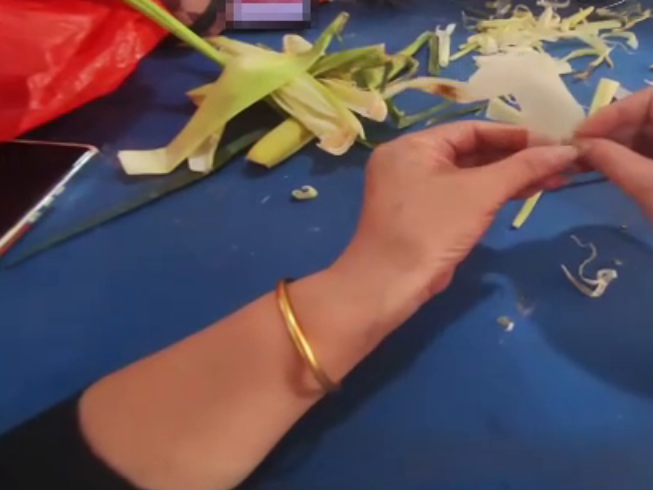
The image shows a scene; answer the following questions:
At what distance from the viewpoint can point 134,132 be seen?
45.1 cm

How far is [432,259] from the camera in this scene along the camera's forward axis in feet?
0.697

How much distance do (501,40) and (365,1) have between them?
165 millimetres

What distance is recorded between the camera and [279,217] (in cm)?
36.3

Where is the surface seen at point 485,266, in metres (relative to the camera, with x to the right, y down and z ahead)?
(0.093, 0.020, 0.300)

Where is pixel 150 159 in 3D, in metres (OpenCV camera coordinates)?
(-0.118, -0.082, 0.404)

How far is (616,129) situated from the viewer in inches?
8.49

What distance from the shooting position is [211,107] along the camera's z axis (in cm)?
39.6

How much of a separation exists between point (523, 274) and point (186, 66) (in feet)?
1.310

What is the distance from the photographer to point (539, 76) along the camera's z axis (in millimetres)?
192

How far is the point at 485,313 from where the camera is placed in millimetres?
288

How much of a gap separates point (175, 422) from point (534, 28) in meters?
0.454

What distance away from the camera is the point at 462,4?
471 mm

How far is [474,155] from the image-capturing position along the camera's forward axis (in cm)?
25.0

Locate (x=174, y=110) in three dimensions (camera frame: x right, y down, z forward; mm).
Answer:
(-123, -149, 461)
